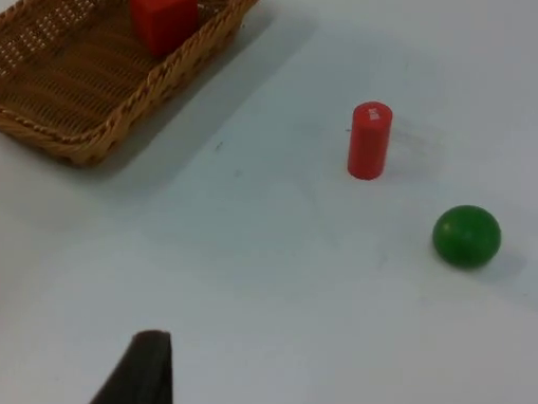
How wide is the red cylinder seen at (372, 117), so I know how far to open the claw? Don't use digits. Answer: three centimetres
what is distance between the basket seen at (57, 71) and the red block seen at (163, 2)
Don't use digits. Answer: thirteen centimetres
